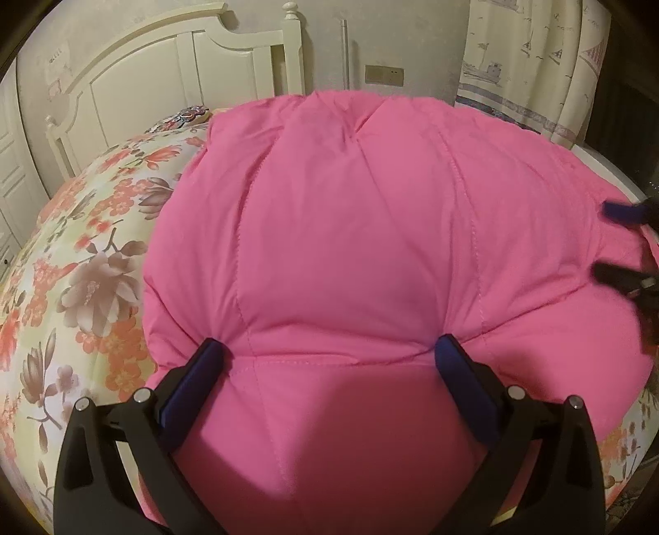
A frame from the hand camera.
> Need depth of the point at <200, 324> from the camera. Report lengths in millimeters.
It's about 102 millimeters away.
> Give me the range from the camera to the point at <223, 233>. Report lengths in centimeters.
Approximately 10.2 centimeters.
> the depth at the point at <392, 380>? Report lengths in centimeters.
It's about 8.9 centimeters away.
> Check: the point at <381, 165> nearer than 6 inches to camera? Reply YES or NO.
YES.
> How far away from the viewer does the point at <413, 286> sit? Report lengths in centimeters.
9.8 centimeters or so.
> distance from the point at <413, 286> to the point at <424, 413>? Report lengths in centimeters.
Roughly 5.0 centimeters.
